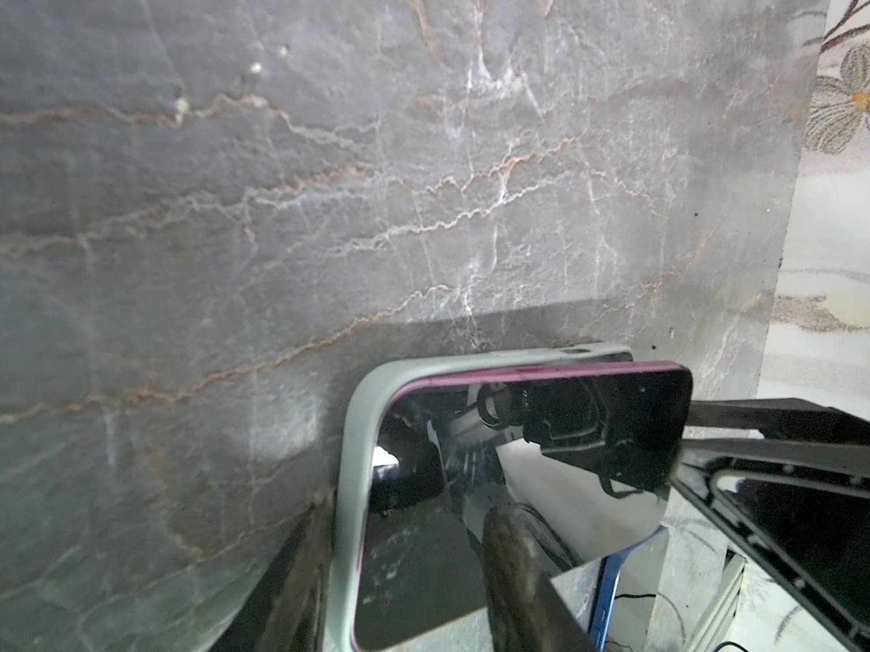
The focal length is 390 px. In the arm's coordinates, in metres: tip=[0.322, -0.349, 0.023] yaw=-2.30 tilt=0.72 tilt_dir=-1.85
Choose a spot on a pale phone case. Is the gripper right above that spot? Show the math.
Pale phone case: at (354, 433)
Going straight down, the gripper lands at: (395, 522)
Error right in the image ~ -0.006 m
Error up in the image ~ 0.022 m
Image right, in the arm's axes = (cos(yaw), sin(yaw)) = (cos(-2.30), sin(-2.30)) = (-0.666, -0.746)
Image up, in the arm's axes = (-sin(yaw), cos(yaw)) = (0.746, -0.666)
Move = error right * image right + error up * image up = -0.006 * (-0.666, -0.746) + 0.022 * (0.746, -0.666) = (0.020, -0.010) m
Goal = tip + move = (0.322, -0.349) + (0.020, -0.010) = (0.342, -0.359) m
Distance to move = sqrt(0.020**2 + (-0.010)**2) = 0.022 m
Lined up (within 0.02 m)? 0.022 >= 0.02, so no
